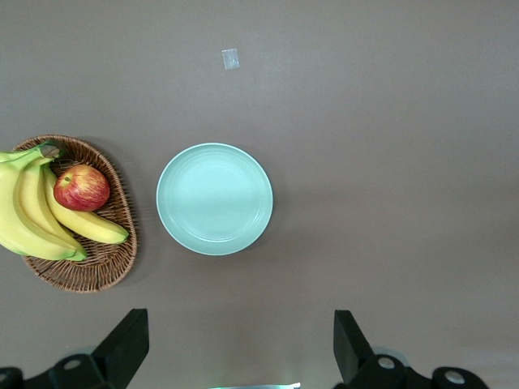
Q: please estimate depth for the pale mint-green plate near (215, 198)
Use inches.
A: 21.9 inches
Q: How should I move — left/right, up/down — so the gripper aims at the pale mint-green plate? Use inches.
A: 2.9 inches to the left, 1.0 inches up
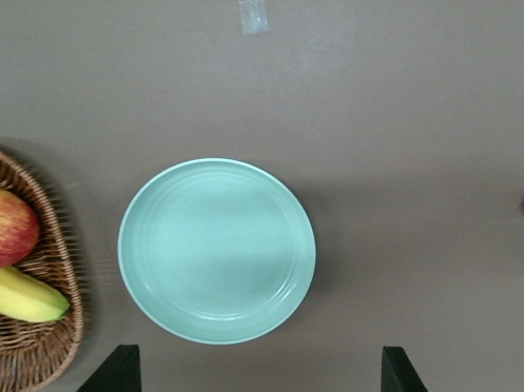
Q: please estimate depth for the pale mint-green plate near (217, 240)
Use inches.
A: 16.9 inches
Q: How should I move — left/right, up/down — so the gripper aims at the brown wicker basket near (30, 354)? Use inches.
A: 10.8 inches to the left, 5.2 inches down
